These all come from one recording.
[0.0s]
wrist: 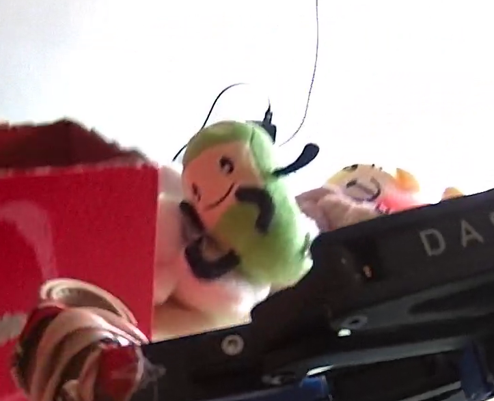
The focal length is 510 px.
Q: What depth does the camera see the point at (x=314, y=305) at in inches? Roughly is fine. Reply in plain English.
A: 4 in or so.
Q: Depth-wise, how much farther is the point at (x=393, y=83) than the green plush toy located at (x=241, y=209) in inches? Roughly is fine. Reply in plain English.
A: Looks like 30 in.
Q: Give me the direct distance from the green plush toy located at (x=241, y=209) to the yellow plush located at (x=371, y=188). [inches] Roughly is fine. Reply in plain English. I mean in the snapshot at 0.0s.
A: roughly 8 in
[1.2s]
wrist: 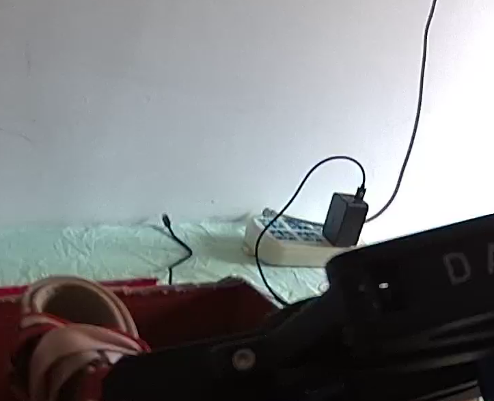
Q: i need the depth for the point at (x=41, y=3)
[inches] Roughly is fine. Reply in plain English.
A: Close to 22 in.
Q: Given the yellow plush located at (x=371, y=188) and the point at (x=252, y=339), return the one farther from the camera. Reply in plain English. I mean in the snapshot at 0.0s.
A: The yellow plush located at (x=371, y=188) lies farther out.
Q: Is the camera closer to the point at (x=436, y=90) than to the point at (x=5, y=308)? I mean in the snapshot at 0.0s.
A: No.
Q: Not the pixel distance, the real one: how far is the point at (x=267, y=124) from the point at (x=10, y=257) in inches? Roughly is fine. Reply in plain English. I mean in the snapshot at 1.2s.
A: approx 17 in
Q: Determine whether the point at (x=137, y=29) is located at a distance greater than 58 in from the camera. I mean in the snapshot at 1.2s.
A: No.
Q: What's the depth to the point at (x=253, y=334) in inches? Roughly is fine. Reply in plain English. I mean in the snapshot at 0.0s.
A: It's 4 in away.
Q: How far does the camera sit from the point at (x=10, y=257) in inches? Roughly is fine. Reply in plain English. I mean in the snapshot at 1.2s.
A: 21 in, roughly.
